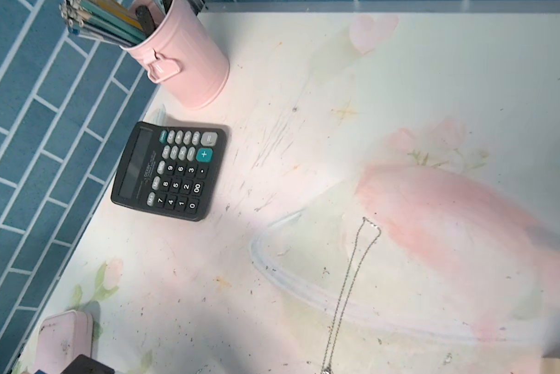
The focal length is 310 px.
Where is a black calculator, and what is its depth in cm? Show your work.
Position in the image: (169, 165)
Endpoints: (158, 214), (177, 129)
Size in pixels = sqrt((177 - 158)^2 + (214 - 129)^2) = 87 px
Actual size: about 11.5 cm
Distance from the camera = focal length * actual size / size in pixels = 310 * 11.5 / 87 = 41.0 cm
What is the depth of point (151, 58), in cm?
37.1
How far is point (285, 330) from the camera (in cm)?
30.5
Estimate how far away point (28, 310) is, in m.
0.564
